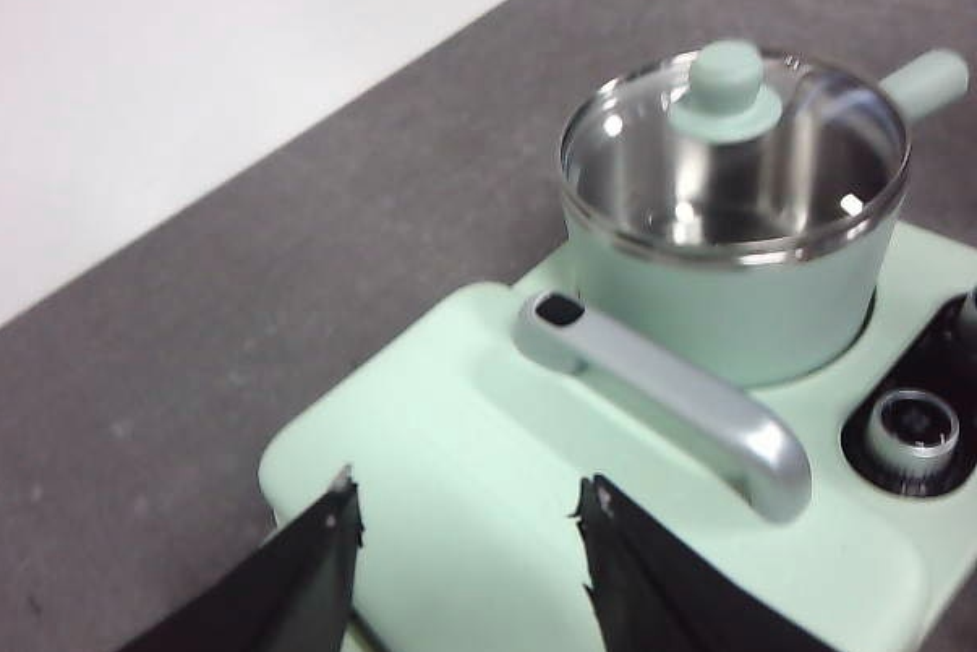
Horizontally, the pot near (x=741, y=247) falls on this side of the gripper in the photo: right
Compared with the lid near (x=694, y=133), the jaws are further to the left in the image.
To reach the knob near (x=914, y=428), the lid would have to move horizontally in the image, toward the right.
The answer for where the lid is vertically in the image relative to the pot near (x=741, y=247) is up.
